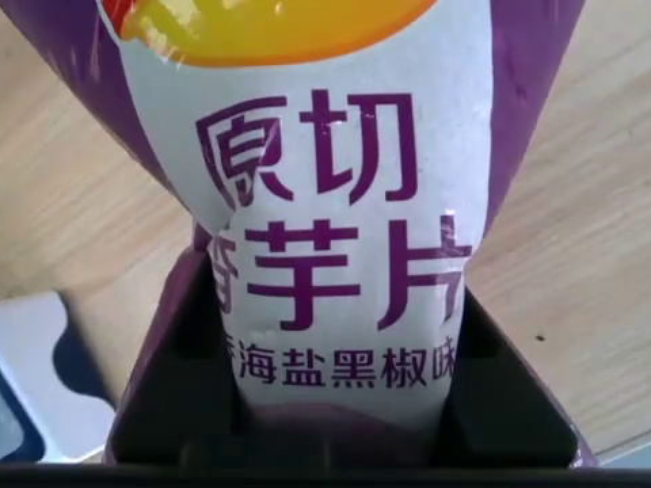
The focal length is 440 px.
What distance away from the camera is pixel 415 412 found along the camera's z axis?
0.245ft

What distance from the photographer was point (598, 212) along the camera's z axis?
0.228 meters

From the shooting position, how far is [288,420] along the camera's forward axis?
0.073 m

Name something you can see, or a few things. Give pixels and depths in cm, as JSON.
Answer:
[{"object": "chip bag", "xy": [328, 204], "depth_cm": 6.3}]

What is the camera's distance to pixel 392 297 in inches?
2.65

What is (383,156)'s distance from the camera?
0.062 m

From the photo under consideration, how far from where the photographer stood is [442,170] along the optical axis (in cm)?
6.4

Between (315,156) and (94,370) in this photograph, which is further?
(94,370)

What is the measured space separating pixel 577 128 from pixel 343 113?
0.211m

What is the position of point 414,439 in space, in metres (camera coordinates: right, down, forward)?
(0.015, 0.033, 0.077)

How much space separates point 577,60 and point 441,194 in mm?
211

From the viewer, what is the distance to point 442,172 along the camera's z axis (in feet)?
0.212

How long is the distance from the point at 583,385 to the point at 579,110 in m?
0.135

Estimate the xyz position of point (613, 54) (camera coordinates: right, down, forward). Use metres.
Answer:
(0.137, -0.091, 0.225)

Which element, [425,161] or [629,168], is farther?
[629,168]

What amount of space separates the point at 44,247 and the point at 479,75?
0.984 ft

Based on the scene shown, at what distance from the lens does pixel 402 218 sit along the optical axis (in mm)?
65
